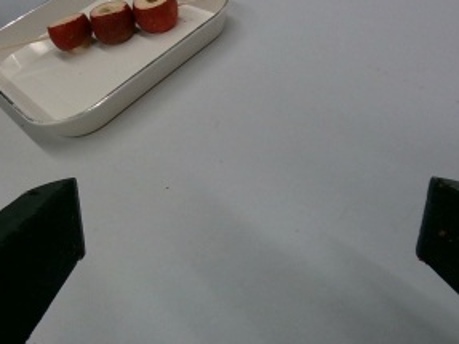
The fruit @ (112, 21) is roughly 2.9 cm across.
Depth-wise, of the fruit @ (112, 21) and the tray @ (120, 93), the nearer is the tray.
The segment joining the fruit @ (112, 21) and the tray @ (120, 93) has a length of 7.7 cm.
